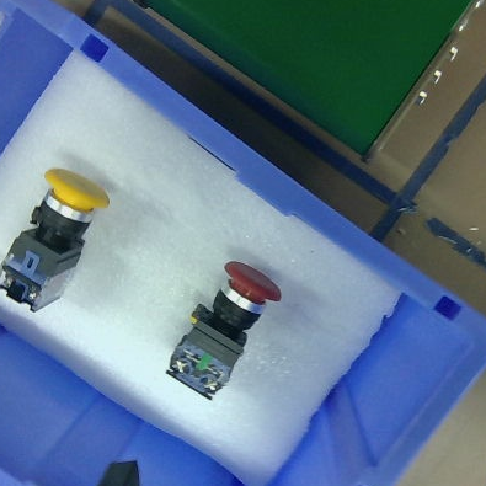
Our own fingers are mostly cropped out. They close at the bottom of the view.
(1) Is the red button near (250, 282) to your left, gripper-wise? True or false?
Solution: true
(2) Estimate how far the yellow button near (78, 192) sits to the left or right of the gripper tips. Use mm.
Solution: Approximately 118 mm to the left.
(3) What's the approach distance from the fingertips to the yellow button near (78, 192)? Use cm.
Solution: Close to 17.0 cm.
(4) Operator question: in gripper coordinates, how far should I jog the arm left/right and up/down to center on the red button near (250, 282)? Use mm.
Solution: Go 22 mm to the left and 31 mm up.
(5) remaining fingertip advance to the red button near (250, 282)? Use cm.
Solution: Approximately 18.2 cm.
